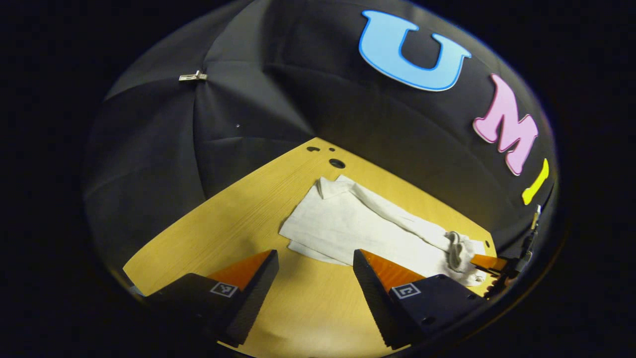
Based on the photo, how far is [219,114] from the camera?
0.45 metres

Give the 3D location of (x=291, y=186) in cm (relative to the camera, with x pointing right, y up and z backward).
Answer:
(-5.7, -1.0, -34.5)

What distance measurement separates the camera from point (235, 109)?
0.47m

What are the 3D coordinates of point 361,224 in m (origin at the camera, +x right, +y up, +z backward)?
(0.089, -0.098, -0.301)

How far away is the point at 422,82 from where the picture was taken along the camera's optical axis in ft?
0.89

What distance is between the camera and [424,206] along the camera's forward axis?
1.444ft

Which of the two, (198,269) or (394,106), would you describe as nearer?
(198,269)

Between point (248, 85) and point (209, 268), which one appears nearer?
point (209, 268)

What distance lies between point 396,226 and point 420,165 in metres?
0.29

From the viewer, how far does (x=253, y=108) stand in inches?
19.33

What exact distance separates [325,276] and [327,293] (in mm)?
31

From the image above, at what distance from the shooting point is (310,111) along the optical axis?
1.709 ft

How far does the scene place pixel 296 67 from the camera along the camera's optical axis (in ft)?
1.27

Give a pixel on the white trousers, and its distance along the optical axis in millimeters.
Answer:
(348, 223), 297 millimeters

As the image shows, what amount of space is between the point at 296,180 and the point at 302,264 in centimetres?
22.0

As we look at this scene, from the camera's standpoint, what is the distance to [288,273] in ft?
0.61

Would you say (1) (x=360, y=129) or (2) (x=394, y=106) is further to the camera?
(1) (x=360, y=129)

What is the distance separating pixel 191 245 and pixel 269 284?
16.3 cm
